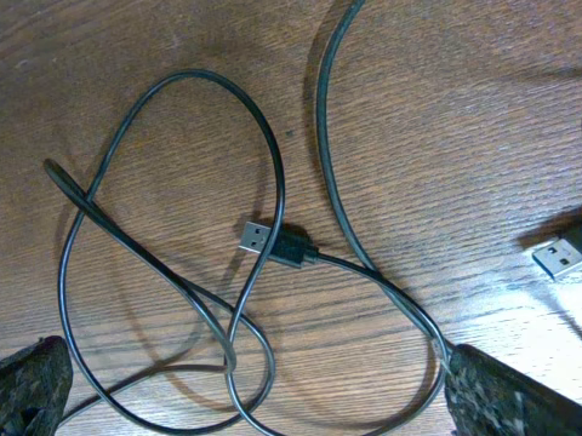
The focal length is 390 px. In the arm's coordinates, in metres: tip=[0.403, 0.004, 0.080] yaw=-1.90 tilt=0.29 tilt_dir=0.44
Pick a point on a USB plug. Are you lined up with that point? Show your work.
USB plug: pixel (263, 235)
Where the gripper would land: (300, 257)
Error right in the image: about -0.017 m
Error up in the image: about 0.008 m
Image right, in the arm's axes = (cos(yaw), sin(yaw)) = (cos(-1.90), sin(-1.90)) = (-0.323, -0.946)
Image up, in the arm's axes = (-sin(yaw), cos(yaw)) = (0.946, -0.323)
Move = error right * image right + error up * image up = -0.017 * (-0.323, -0.946) + 0.008 * (0.946, -0.323) = (0.013, 0.013) m
New position = tip + move = (0.403, 0.004) + (0.013, 0.013) = (0.416, 0.017) m
Distance to move = sqrt(0.013^2 + 0.013^2) = 0.018 m
Lined up (within 0.02 m)? 0.018 < 0.02, so yes
